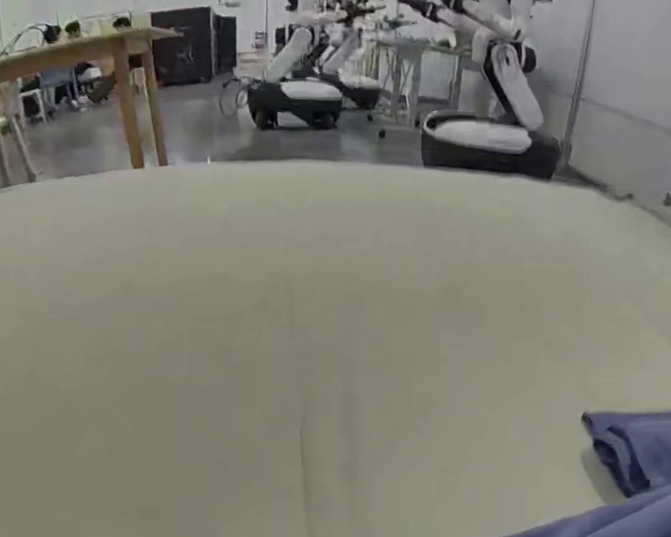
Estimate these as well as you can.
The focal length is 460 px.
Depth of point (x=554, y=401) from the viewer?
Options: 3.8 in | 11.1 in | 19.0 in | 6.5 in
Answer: 11.1 in
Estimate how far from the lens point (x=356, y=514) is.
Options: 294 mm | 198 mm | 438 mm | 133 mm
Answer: 198 mm
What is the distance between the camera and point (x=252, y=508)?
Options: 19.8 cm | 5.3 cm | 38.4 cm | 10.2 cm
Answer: 19.8 cm
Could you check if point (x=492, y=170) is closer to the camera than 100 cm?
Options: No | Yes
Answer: No
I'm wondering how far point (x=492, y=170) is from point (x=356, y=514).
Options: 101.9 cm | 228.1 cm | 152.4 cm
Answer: 228.1 cm
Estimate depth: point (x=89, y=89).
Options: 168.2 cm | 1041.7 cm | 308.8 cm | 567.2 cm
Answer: 567.2 cm
